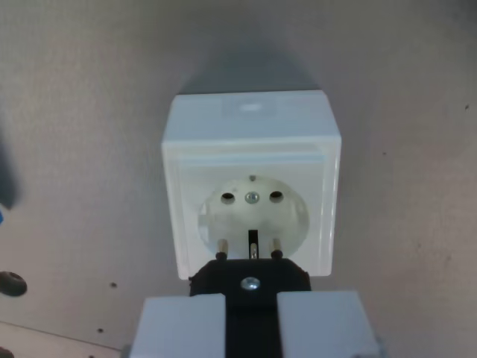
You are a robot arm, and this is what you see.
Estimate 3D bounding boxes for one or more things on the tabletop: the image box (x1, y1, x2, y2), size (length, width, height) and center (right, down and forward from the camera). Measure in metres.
white power socket: [162, 90, 341, 280], [0.060, 0.058, 0.051], [0.006, 0.000, 0.182] m

